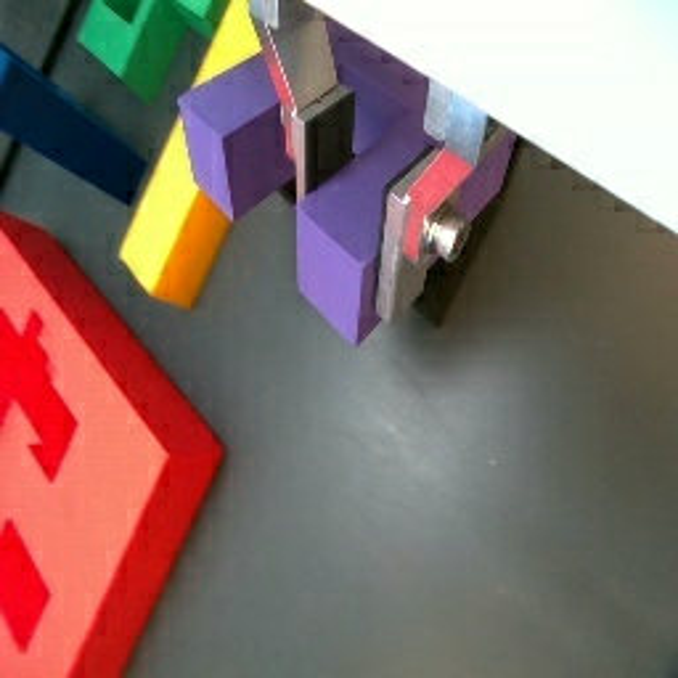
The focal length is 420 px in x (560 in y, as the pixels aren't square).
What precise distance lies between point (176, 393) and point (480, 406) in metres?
0.191

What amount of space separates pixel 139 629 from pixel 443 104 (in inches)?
11.56

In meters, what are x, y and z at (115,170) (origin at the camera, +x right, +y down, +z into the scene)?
(-0.157, -0.094, 0.300)

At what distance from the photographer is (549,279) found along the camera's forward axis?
0.205 meters

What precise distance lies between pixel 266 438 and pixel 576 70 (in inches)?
8.72

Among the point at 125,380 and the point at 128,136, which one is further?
the point at 128,136

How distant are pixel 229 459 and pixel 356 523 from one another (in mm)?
88

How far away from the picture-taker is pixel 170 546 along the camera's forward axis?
0.257 meters

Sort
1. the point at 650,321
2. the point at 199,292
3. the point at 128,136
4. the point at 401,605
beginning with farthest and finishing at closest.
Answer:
the point at 128,136
the point at 199,292
the point at 401,605
the point at 650,321

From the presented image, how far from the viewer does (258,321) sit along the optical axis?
0.266 m

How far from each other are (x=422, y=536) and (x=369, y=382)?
0.067 m

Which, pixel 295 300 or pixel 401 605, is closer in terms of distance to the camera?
pixel 401 605

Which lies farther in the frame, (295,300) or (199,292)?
(199,292)

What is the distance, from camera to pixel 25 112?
0.242 metres

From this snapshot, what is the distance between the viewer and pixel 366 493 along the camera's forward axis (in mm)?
229

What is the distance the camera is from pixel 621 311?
0.631ft

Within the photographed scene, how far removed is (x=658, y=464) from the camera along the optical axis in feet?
0.594

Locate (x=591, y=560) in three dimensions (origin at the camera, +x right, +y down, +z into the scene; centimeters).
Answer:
(11.9, 7.4, 18.6)

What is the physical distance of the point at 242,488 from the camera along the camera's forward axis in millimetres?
258

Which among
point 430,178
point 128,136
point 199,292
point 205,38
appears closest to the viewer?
point 430,178

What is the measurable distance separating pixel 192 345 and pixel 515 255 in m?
0.206

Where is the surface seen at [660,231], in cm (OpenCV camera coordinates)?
(15.3, -3.8, 19.0)

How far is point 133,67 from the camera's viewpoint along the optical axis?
0.987 ft
